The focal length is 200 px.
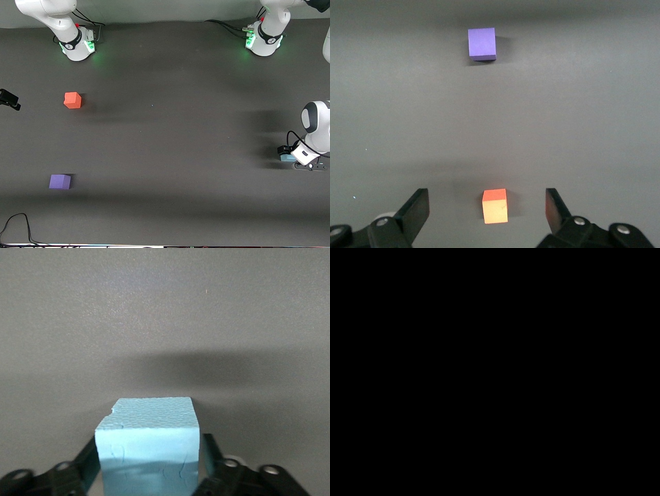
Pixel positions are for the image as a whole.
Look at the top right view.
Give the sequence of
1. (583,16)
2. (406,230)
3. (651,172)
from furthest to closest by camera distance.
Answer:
(651,172) → (583,16) → (406,230)

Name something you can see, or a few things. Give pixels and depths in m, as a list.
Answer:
- purple block [482, 43]: 0.463 m
- orange block [495, 206]: 0.509 m

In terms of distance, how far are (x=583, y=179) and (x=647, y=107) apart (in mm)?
254

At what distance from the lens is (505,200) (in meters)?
0.518

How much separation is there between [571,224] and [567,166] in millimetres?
483

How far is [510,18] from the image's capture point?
50.5cm

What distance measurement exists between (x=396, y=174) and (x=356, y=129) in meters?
0.166

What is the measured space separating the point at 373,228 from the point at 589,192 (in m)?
0.582

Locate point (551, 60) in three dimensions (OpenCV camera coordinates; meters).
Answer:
(0.143, -0.167, 0.516)

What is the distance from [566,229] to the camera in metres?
0.099

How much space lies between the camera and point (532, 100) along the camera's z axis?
0.532 m

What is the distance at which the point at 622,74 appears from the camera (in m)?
0.516

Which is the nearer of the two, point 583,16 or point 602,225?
point 583,16

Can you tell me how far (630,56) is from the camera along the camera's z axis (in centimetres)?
50.9

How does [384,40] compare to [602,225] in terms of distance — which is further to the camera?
[602,225]

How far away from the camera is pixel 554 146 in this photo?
1.794 ft

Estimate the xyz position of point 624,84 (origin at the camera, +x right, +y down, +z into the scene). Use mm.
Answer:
(338, -106, 519)

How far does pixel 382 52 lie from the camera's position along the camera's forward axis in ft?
1.719
